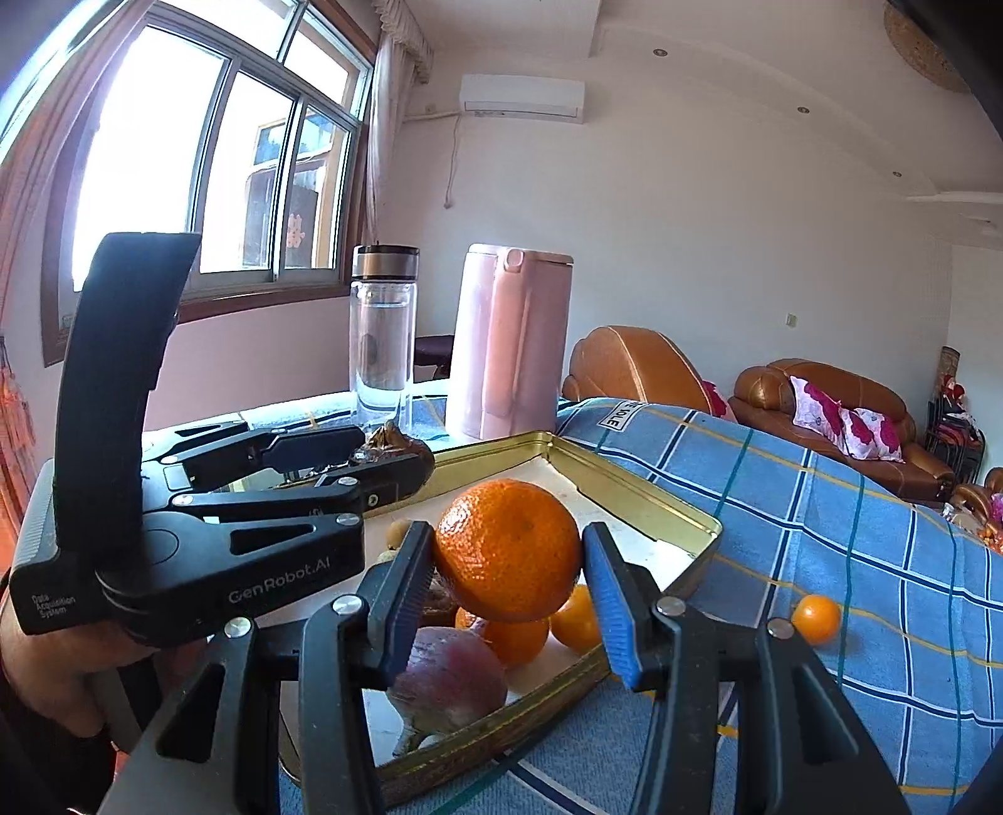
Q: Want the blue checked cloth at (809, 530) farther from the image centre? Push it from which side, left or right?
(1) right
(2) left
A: (2)
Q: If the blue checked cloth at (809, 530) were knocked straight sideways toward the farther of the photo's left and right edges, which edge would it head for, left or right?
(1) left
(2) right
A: (1)
